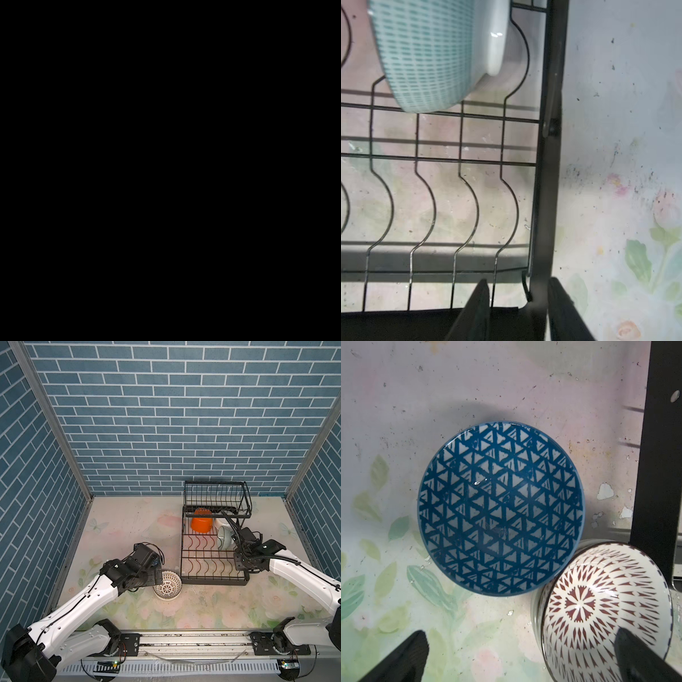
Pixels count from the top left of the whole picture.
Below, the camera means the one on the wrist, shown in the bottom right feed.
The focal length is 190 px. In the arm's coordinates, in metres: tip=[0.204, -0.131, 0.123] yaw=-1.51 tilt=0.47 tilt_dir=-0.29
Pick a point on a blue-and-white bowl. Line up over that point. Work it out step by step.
Blue-and-white bowl: at (501, 508)
Going straight down, the gripper lands at: (511, 601)
Error right in the image ≈ -0.002 m
Error up in the image ≈ 0.060 m
Image right, in the arm's axes = (cos(yaw), sin(yaw)) = (cos(-1.51), sin(-1.51)) = (0.061, -0.998)
Image up, in the arm's axes = (-sin(yaw), cos(yaw)) = (0.998, 0.061)
Move = error right · image right + error up · image up = -0.002 · (0.061, -0.998) + 0.060 · (0.998, 0.061) = (0.060, 0.006) m
Target = tip + move = (0.204, -0.131) + (0.060, 0.006) = (0.264, -0.125) m
Length of the move = √(0.060² + 0.006²) = 0.060 m
Lined up before moving (within 0.02 m)? 0.060 ≥ 0.02, so no
